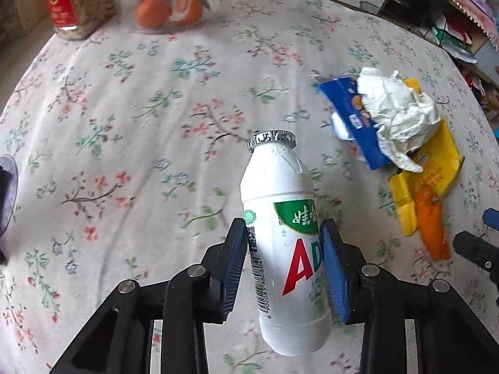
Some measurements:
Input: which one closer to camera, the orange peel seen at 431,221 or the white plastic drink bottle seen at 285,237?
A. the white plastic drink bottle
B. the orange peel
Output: A
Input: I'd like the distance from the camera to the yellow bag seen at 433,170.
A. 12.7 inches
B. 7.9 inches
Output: B
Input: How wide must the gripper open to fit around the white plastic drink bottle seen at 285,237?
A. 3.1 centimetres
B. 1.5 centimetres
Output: A
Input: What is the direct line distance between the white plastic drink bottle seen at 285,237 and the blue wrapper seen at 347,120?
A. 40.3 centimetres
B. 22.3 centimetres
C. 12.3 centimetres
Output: C
